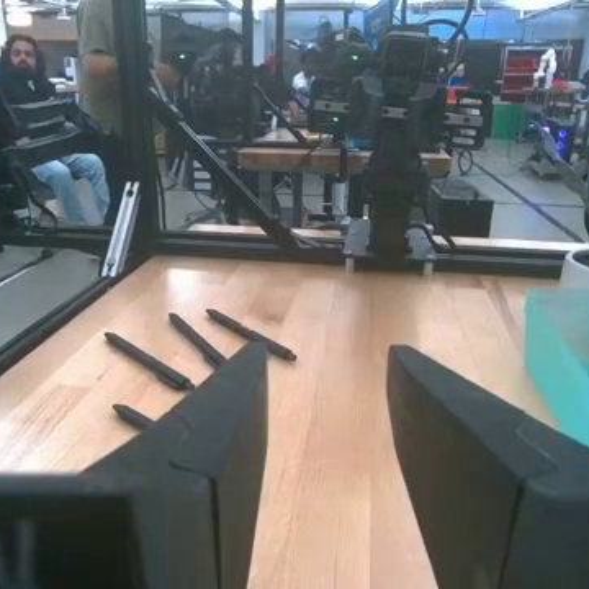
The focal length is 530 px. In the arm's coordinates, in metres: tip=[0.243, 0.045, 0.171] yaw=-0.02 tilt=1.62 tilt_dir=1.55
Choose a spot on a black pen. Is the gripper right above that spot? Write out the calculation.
Black pen: pixel (166, 373)
Spot straight below the gripper: below the image
Gap right in the image ≈ -0.100 m
Gap up in the image ≈ 0.313 m
Image right, in the arm's axes = (cos(yaw), sin(yaw)) = (cos(-0.02), sin(-0.02)) = (1.000, -0.020)
Image up, in the arm's axes = (-sin(yaw), cos(yaw)) = (0.020, 1.000)
Move = gap right × image right + gap up × image up = -0.100 × (1.000, -0.020) + 0.313 × (0.020, 1.000) = (-0.094, 0.315) m
Target = tip + move = (0.243, 0.045) + (-0.094, 0.315) = (0.149, 0.360) m
Distance to move = √((-0.094)² + 0.315²) = 0.329 m
Lined up (within 0.02 m)? 0.329 ≥ 0.02, so no
